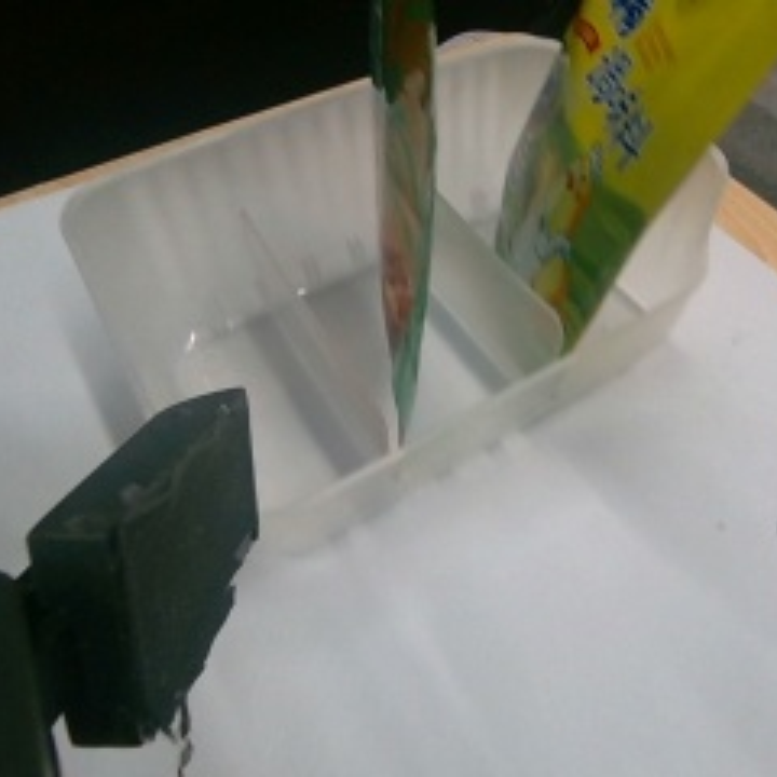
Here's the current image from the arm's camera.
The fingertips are 163 mm off the table.
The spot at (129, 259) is 61 mm above the table.
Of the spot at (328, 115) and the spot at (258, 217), the spot at (258, 217) is lower.
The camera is 258 mm above the table.
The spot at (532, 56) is 83 mm above the table.
